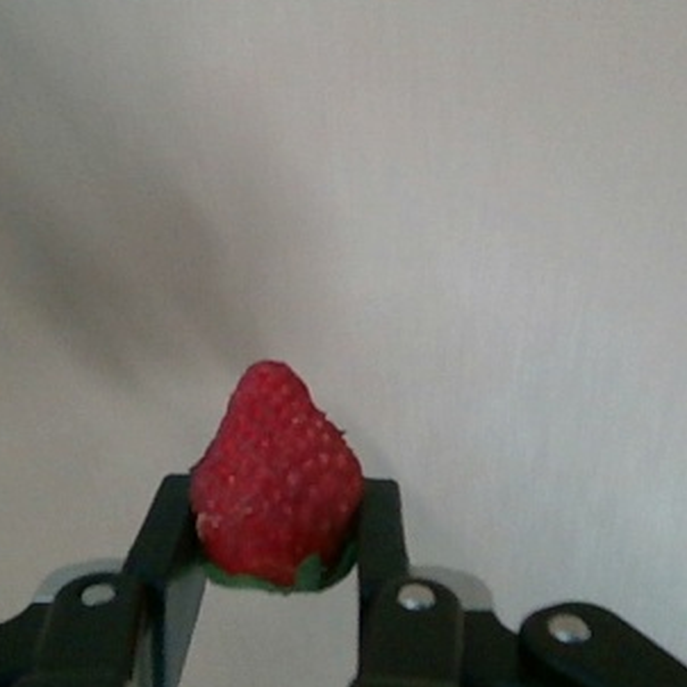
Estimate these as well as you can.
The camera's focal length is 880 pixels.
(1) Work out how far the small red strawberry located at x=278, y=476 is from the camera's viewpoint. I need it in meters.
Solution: roughly 0.140 metres
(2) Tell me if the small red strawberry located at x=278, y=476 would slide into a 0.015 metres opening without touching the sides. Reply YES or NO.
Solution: NO
